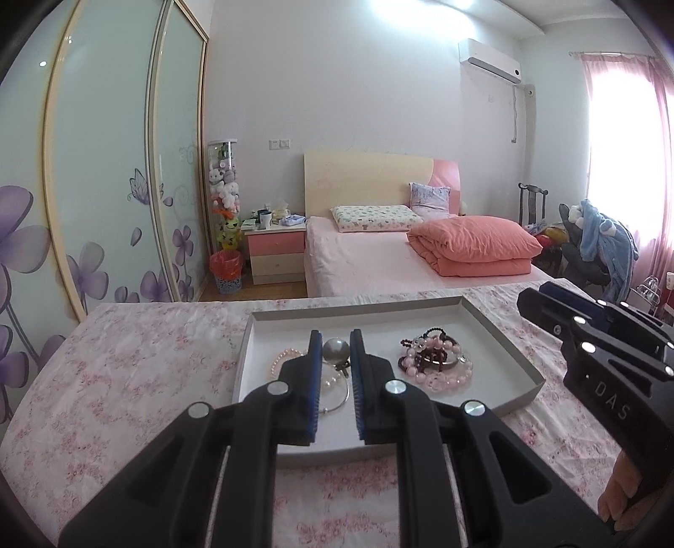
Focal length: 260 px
What's the depth of the pink floral cloth near (x=139, y=363) in this frame? Tell me briefly.
Answer:
It's roughly 0.26 metres from the lens.
Roughly how far is the spot at pixel (x=402, y=146) from the pink floral cloth near (x=139, y=363) in the actual scene? Tell me briefly.
Answer:
They're about 2.39 metres apart.
Which is nearer to the camera, would you say: the shallow grey-rimmed tray near (x=501, y=337) or the spot at pixel (x=179, y=102)? Tell me briefly.
Answer:
The shallow grey-rimmed tray near (x=501, y=337).
is the spot at pixel (x=494, y=103) closer than 1.3 metres to the camera
Answer:
no
Determine the distance from the spot at pixel (x=179, y=102) to the shallow grey-rimmed tray near (x=501, y=337). Tell me briefly.
Answer:
Somewhere around 2.06 metres.
What's the camera depth reading for the spot at pixel (x=331, y=122)? Tell me briefly.
Answer:
Roughly 1.91 metres.
